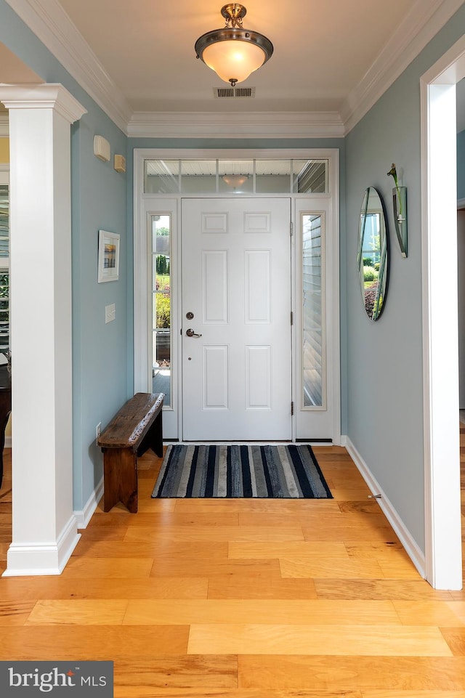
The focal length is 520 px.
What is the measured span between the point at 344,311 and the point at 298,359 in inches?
20.6

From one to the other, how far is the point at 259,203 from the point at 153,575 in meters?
2.86

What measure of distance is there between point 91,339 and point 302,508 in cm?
162

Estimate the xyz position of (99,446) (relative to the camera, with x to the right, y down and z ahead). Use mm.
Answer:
(-764, 561, 3016)

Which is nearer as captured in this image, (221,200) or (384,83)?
(384,83)

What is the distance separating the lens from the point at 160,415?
13.3 ft

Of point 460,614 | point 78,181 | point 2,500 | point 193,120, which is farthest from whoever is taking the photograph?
point 193,120

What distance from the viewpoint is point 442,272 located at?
89.4 inches

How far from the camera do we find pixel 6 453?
420 centimetres

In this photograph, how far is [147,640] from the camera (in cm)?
197

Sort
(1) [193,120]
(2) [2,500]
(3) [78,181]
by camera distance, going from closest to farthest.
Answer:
(3) [78,181]
(2) [2,500]
(1) [193,120]

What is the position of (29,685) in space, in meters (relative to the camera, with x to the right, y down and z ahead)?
(-0.68, 1.12, 1.74)

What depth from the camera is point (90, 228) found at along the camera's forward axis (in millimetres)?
2992

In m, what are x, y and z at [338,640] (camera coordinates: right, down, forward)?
(0.40, 1.10, 1.97)

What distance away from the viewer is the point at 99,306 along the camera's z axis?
3.24m

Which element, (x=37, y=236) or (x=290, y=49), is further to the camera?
(x=290, y=49)

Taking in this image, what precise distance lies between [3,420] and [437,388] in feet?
8.51

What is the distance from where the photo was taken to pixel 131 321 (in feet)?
13.6

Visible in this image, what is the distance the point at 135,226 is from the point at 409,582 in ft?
10.0

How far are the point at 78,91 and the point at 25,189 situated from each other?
0.83 metres

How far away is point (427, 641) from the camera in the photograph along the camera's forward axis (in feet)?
6.41

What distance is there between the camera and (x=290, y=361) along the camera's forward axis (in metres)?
4.25

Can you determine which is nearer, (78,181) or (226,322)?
(78,181)
